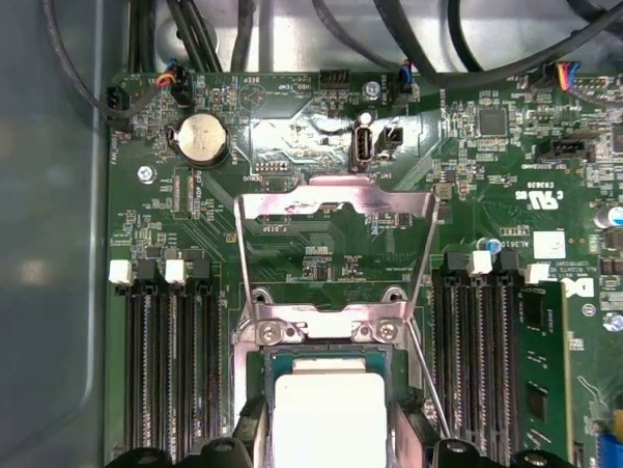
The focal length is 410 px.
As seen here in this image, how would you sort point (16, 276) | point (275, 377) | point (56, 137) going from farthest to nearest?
point (275, 377), point (56, 137), point (16, 276)

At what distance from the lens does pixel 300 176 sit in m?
0.174

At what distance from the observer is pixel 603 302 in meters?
0.173

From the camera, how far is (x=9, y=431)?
0.114 meters

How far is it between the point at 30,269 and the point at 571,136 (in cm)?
21.2

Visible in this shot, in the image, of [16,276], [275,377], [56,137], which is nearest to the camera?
[16,276]

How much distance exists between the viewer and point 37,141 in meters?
0.130

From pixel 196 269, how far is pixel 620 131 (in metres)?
0.188

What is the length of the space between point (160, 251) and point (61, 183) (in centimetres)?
4.4

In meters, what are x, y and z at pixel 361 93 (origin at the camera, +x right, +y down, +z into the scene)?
(0.021, -0.060, 0.177)

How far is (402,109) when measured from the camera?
0.581ft

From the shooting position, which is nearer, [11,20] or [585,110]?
[11,20]

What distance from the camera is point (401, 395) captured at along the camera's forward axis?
0.537ft

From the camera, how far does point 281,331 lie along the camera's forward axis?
0.532ft

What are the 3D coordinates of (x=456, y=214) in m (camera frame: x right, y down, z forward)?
(0.061, -0.008, 0.174)

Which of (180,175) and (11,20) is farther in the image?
(180,175)

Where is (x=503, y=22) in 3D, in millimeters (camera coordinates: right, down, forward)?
(91, -100, 195)

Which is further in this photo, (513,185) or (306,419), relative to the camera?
(513,185)

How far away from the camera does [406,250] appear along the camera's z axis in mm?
172

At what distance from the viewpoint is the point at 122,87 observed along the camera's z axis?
0.173m

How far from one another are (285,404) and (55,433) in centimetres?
7.9

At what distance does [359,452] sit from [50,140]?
0.157 metres

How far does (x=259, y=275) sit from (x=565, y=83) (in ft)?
0.468
